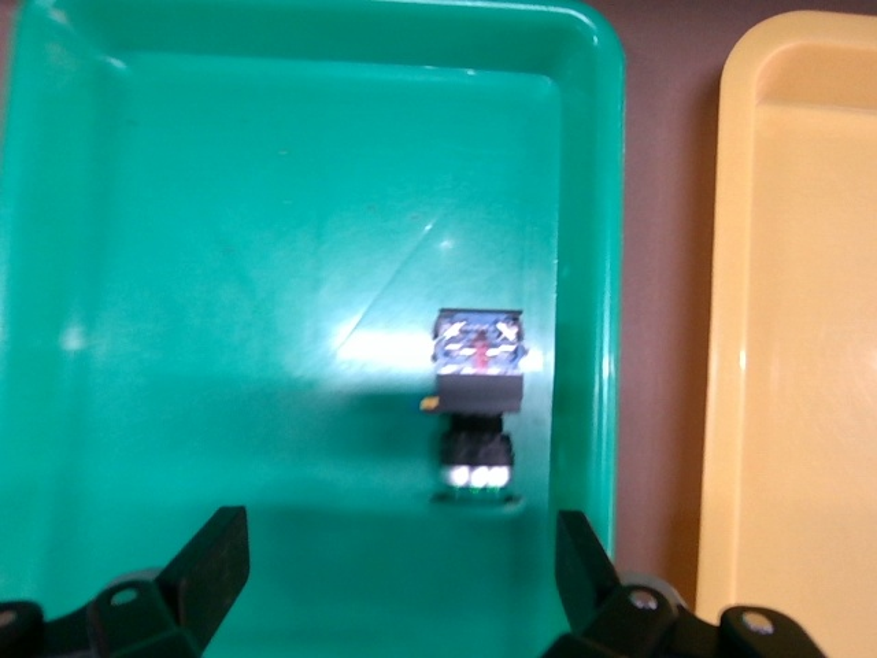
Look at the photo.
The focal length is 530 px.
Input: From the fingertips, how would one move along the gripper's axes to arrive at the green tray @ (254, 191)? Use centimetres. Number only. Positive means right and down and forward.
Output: (-7.2, -11.3, +8.5)
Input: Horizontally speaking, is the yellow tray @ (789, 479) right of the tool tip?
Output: Yes
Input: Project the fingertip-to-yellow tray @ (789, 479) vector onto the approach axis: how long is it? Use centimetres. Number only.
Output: 6.1
